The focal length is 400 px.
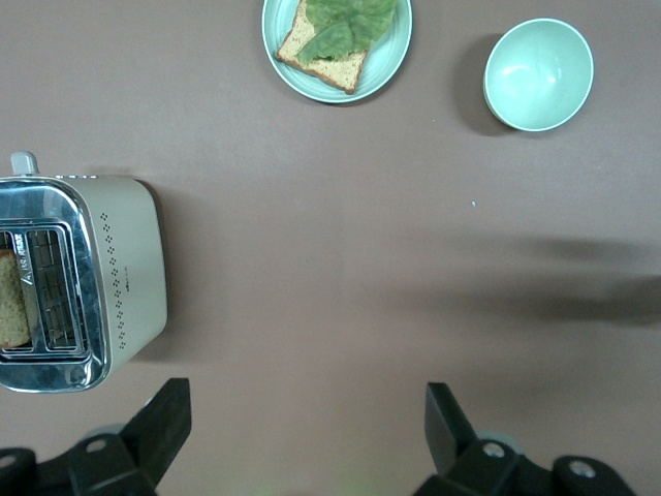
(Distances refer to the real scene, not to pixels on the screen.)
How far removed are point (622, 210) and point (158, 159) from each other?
0.68 meters

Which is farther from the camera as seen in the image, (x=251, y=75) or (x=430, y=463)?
(x=430, y=463)

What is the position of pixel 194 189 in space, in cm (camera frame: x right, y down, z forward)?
(-20.7, -9.3, 59.4)

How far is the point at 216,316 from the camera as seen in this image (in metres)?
0.63

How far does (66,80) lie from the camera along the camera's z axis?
571 mm

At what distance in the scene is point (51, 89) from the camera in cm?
57.4

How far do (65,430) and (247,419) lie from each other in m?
0.31

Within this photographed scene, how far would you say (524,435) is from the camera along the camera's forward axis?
2.125 ft

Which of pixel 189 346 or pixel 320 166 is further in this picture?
pixel 189 346

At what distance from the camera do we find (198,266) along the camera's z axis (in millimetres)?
615

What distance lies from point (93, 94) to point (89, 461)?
24.40 inches

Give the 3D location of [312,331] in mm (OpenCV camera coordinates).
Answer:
(-33, 123, 627)

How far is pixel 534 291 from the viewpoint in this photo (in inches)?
23.81

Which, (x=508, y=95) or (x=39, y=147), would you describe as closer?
(x=508, y=95)

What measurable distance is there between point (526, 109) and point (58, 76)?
26.08 inches

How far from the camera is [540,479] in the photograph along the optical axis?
0.10 m

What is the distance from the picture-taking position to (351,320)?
2.041ft

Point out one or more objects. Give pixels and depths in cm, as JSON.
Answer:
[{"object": "toaster", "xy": [77, 280], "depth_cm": 44.2}]
